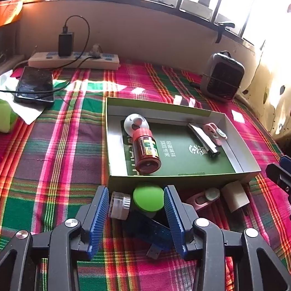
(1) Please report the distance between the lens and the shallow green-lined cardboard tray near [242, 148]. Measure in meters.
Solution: Roughly 0.277 meters from the viewpoint.
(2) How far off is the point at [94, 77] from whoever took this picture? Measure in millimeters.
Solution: It's roughly 370 millimeters from the lens.
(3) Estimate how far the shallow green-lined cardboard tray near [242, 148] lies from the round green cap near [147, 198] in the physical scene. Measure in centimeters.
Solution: Somewhere around 21.7 centimeters.
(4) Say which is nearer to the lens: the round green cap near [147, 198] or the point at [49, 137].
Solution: The round green cap near [147, 198], by the look of it.
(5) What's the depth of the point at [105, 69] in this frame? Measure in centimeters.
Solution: Roughly 41.6 centimeters.
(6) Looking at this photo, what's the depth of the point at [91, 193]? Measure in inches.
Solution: The depth is 7.0 inches.
